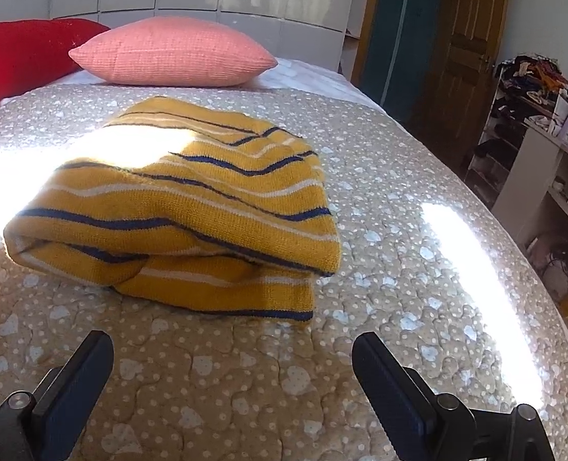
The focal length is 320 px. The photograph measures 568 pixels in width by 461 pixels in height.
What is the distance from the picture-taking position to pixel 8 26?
419 mm

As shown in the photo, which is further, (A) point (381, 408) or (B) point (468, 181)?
(B) point (468, 181)

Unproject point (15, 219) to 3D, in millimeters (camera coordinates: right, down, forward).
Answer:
(-154, -8, 135)

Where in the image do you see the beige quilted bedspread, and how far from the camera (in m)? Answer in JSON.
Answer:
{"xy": [239, 405], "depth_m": 0.136}

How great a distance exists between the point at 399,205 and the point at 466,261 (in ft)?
0.327

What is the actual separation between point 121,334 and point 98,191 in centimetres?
8.2

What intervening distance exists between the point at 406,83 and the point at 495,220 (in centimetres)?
311.2

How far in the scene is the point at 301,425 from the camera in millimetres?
136

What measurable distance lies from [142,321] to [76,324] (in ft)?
0.132

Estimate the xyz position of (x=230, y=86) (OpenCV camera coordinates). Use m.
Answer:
(-0.105, -0.312, 0.626)

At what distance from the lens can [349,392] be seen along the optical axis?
6.05 inches

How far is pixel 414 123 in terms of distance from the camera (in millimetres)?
2971

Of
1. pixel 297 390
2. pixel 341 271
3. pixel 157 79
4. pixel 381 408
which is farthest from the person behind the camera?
pixel 157 79

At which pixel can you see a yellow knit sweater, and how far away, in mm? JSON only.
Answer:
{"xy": [187, 220], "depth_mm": 155}

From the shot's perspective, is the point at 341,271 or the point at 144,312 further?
the point at 341,271

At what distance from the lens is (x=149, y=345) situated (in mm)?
150

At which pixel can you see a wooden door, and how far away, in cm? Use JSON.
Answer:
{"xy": [466, 39], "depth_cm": 206.1}

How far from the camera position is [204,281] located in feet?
0.567

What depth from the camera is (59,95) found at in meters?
0.451

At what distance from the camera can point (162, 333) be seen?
0.158 meters
